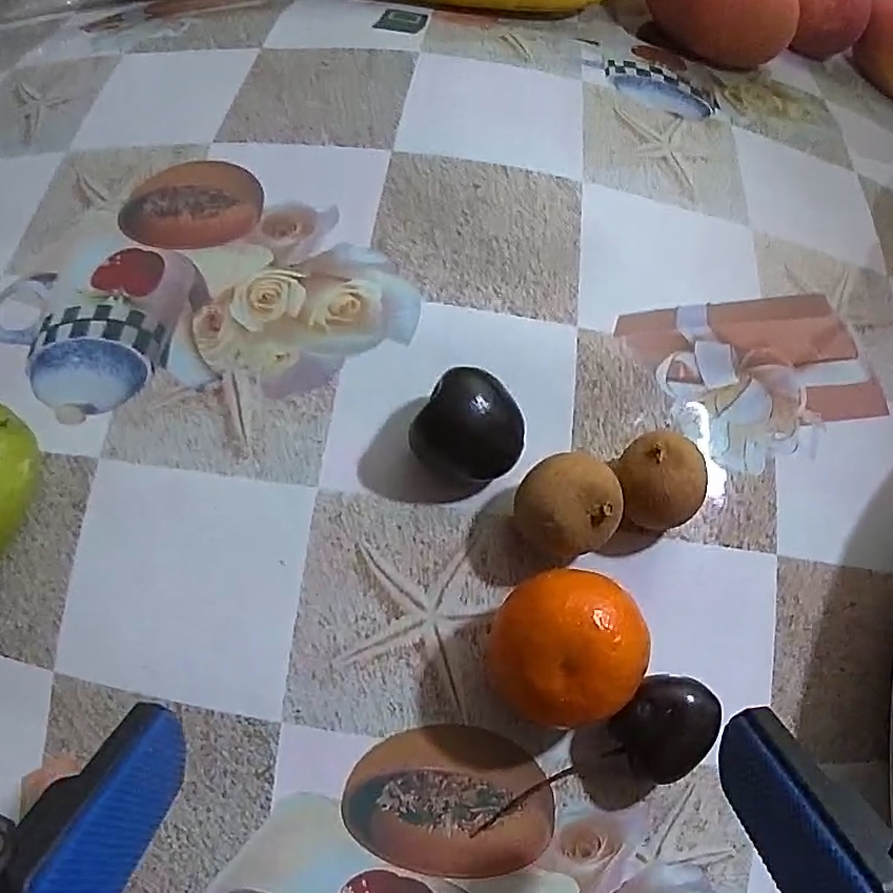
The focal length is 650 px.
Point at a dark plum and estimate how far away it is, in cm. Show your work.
Position in the image: (466, 434)
Edges: (442, 478), (501, 382)
Apparent size = sqrt((501 - 442)**2 + (478 - 382)**2) = 113 px
Physical size ~ 2.8 cm
Distance from the camera = focal length * physical size / apparent size = 650 * 2.8 / 113 = 16.1 cm
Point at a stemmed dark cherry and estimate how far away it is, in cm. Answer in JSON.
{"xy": [666, 725], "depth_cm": 14.0}
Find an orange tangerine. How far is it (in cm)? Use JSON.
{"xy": [566, 645], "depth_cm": 13.2}
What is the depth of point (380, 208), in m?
0.19
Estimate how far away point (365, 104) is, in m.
0.20
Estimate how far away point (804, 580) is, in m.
0.17
